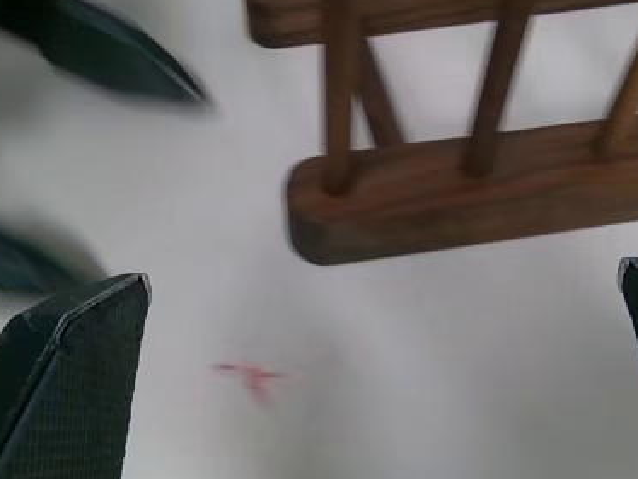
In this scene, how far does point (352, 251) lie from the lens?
180 mm

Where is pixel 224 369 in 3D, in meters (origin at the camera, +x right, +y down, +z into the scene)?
(-0.023, 0.031, 0.163)

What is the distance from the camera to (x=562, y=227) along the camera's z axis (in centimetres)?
18.6

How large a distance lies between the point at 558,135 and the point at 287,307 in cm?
8.9

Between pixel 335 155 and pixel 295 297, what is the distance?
38 mm

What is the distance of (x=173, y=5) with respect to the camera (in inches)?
9.68

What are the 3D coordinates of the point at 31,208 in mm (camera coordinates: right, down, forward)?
(-79, -8, 186)

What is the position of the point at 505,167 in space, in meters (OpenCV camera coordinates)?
(0.051, -0.019, 0.183)

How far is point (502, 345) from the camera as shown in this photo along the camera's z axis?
0.544ft

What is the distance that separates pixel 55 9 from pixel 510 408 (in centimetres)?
16.8

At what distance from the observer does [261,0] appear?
0.748 ft

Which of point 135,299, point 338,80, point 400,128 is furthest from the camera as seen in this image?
point 400,128

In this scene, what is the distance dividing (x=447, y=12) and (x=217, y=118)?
3.73 inches

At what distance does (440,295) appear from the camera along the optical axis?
176mm

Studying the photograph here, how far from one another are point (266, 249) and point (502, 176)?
6.6cm

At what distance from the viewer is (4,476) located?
58 mm

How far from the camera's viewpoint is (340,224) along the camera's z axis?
17.4cm

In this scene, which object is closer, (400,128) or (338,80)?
(338,80)

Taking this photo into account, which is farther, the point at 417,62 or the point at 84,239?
the point at 417,62

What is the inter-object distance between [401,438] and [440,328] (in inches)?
1.22

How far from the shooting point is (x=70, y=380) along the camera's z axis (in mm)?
72

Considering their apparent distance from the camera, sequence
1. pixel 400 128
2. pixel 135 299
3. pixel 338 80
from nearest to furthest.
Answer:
pixel 135 299
pixel 338 80
pixel 400 128

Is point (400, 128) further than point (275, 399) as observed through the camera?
Yes
